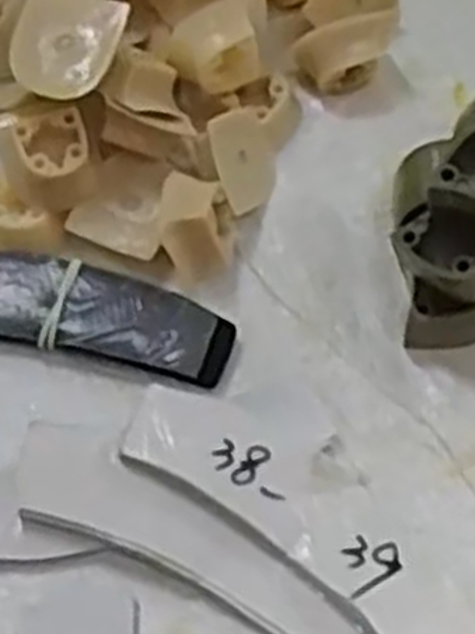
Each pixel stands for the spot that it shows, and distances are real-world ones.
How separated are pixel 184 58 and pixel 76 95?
0.068 meters

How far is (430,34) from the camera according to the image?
574mm

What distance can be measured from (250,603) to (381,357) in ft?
0.397

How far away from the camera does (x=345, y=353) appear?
0.460 m

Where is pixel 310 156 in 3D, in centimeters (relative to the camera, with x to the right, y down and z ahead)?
(3.4, -7.5, 52.1)

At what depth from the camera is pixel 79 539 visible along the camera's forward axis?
16.09 inches

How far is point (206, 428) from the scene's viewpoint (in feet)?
1.374

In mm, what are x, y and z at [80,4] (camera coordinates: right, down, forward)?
(-65, -128, 456)

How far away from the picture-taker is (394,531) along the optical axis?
0.414 metres

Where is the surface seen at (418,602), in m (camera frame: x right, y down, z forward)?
(0.065, 0.104, 0.399)

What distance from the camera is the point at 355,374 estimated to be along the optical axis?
0.456 meters

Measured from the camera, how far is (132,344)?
17.85 inches

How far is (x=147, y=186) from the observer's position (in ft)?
1.589

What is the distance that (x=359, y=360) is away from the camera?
1.506ft

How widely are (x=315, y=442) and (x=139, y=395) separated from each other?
7.1 cm

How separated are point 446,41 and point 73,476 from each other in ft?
0.997
